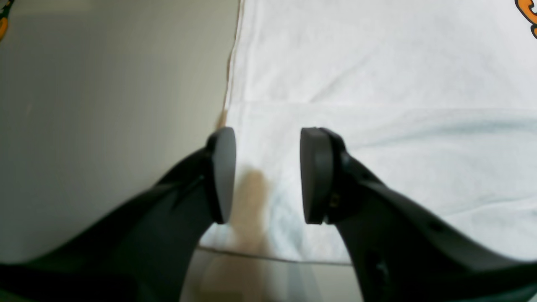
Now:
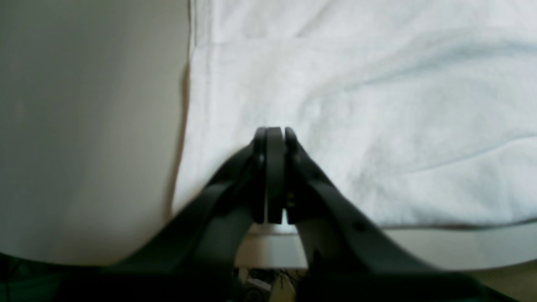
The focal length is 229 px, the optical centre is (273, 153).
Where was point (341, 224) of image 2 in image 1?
on the gripper
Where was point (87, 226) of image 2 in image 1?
out of view
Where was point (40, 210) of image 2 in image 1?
out of view
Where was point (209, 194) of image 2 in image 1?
on the gripper
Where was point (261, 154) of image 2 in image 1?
on the gripper
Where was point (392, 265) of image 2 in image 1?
on the gripper
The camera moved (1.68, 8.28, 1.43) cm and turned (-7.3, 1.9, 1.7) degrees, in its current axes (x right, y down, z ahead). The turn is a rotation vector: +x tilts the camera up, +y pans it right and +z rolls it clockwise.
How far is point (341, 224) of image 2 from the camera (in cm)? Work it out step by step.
Same point in image 1: it moves with the camera, so can't triangulate
Depth ≈ 6.2 cm
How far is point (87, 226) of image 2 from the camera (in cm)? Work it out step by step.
Same point in image 1: out of view, so can't triangulate
Depth ≈ 16.6 cm
